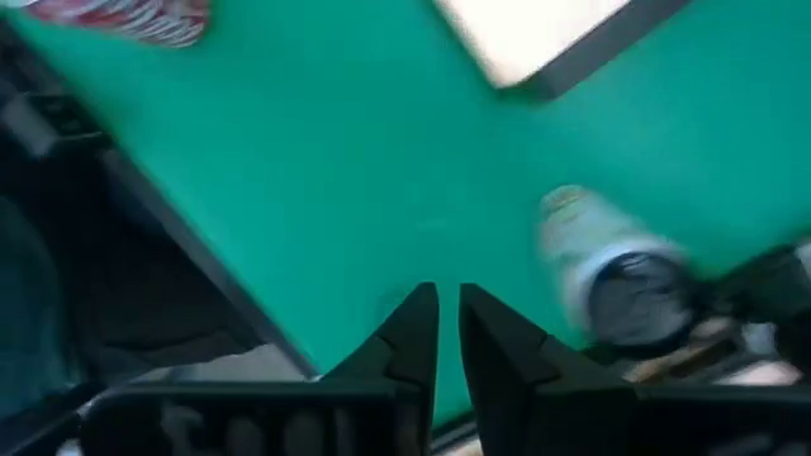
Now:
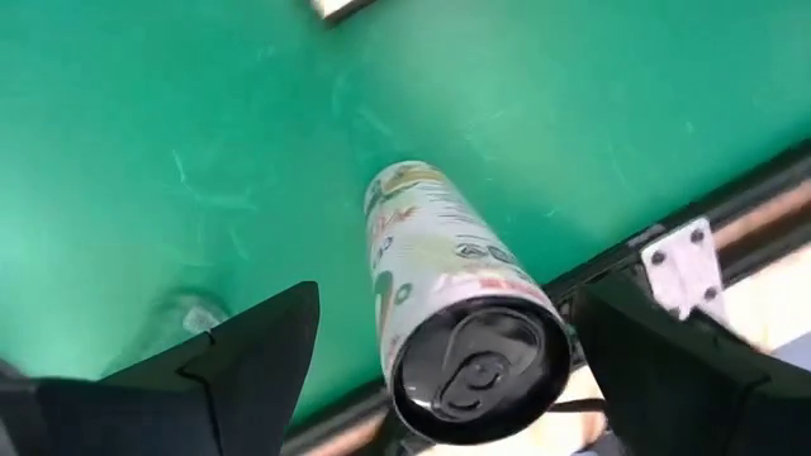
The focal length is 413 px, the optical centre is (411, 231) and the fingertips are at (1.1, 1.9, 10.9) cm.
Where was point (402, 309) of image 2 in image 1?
[577, 269]
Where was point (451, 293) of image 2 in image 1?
[607, 255]
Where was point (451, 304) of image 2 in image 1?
[611, 261]
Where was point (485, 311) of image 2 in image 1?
[633, 265]
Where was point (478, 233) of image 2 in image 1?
[624, 222]
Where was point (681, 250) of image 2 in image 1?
out of view
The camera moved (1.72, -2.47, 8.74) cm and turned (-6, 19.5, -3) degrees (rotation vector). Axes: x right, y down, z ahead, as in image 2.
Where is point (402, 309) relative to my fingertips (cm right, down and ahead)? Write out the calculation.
Match in image 1: (577, 269)
Lens distortion: small
With the camera's turn undone = (577, 269) rotated by (6, -19.5, 3) degrees = (427, 229)
Parallax in y = 229 − 309 = -80 px
Pixels from centre = 229 − 231 = -2 px
Depth = (focal length × move down − pixels from centre × move ahead) / parallax = (413 × (-2.47) − (-2) × 8.74) / (-80) = (-1020.11 − (-17.48)) / (-80) = -1002.63 / (-80) = 12.5 cm
Right of the camera = (x − centre x) × depth / focal length = (402 − 411) × 12.5 / 413 = -0.3 cm
Down from the camera = (y − centre y) × depth / focal length = (309 − 231) × 12.5 / 413 = 2.4 cm
From the fingertips = (right, down, depth) − fingertips = (-0.3, 2.4, 12.5) − (1.1, 1.9, 10.9) = (-1.4, 0.5, 1.6) cm
If I closed now, would that point be between the fingertips? maybe
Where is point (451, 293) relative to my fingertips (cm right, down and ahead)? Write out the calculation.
Match in image 1: (607, 255)
Lens distortion: small
With the camera's turn undone = (607, 255) rotated by (6, -19.5, 3) degrees = (453, 217)
Parallax in y = 217 − 293 = -76 px
Pixels from centre = 217 − 231 = -14 px
Depth = (focal length × move down − pixels from centre × move ahead) / parallax = (413 × (-2.47) − (-14) × 8.74) / (-76) = (-1020.11 − (-122.36)) / (-76) = -897.75 / (-76) = 11.8 cm
Right of the camera = (x − centre x) × depth / focal length = (451 − 411) × 11.8 / 413 = 1.1 cm
Down from the camera = (y − centre y) × depth / focal length = (293 − 231) × 11.8 / 413 = 1.8 cm
From the fingertips = (right, down, depth) − fingertips = (1.1, 1.8, 11.8) − (1.1, 1.9, 10.9) = (0.0, -0.1, 0.9) cm
If I closed now, would that point be between the fingertips? maybe
